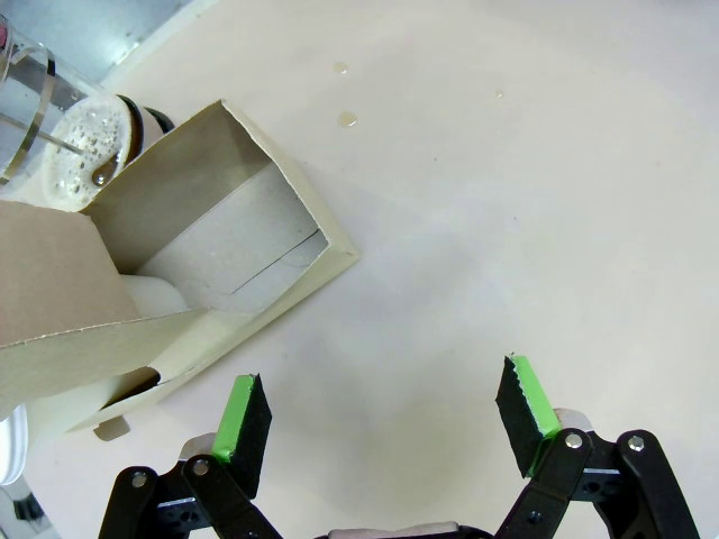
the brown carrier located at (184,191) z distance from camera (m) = 0.223
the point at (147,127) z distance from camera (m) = 0.212
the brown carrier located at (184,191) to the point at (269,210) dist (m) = 0.055
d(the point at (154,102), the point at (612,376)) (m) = 0.380
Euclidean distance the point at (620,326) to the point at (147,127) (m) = 0.314
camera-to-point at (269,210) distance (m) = 0.252
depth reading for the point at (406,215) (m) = 0.240
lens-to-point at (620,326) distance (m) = 0.216
